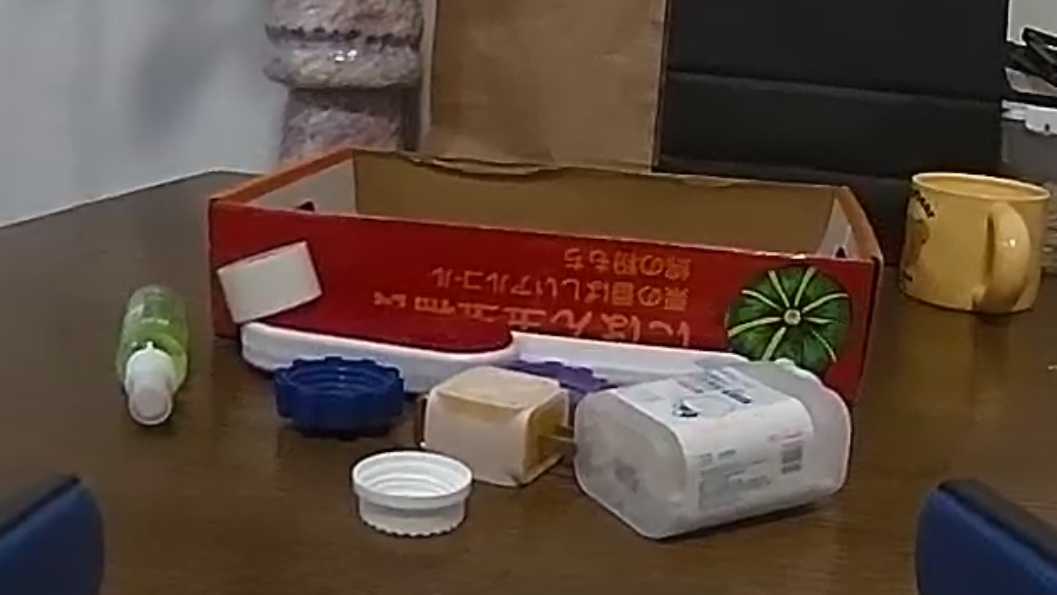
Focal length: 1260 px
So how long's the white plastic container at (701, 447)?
Approx. 104 millimetres
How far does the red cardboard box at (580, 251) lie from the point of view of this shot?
Approx. 586 millimetres
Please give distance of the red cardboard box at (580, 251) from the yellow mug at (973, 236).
Approx. 314 millimetres
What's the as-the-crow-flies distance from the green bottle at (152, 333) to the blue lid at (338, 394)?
Approx. 99 millimetres
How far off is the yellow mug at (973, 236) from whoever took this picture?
Approx. 761 millimetres
